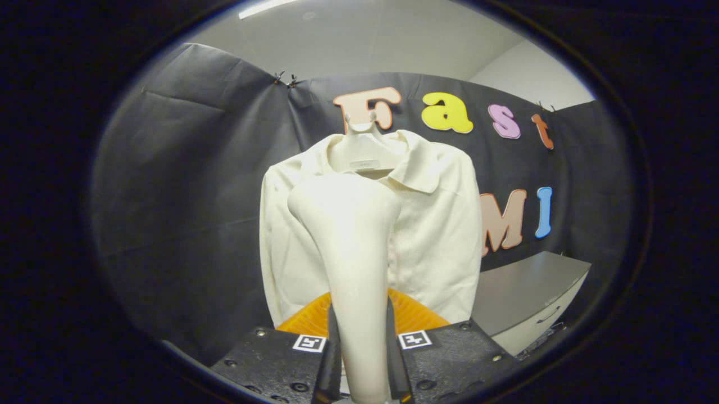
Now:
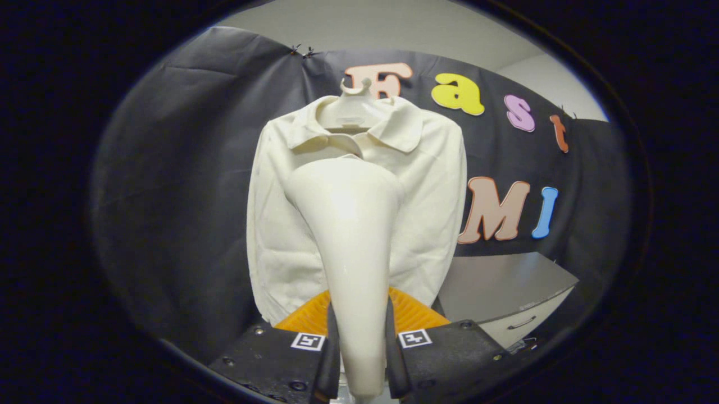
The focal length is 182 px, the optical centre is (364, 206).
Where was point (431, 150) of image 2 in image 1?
[450, 186]
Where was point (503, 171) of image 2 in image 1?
[499, 183]
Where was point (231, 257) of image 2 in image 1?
[249, 308]
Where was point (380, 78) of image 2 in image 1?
[369, 107]
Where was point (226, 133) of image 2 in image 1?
[220, 177]
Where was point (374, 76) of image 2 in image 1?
[364, 105]
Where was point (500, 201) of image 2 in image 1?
[501, 212]
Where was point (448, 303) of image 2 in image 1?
[480, 319]
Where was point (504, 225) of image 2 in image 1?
[508, 233]
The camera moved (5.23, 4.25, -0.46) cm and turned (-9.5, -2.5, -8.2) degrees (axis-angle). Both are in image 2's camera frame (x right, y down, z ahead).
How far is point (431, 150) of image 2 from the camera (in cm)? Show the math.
Match in image 1: (450, 186)
Lens distortion: too large to triangulate
Estimated depth ≈ 26.0 cm
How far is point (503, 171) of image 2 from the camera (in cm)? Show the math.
Match in image 1: (499, 183)
Lens distortion: too large to triangulate
Estimated depth ≈ 55.7 cm
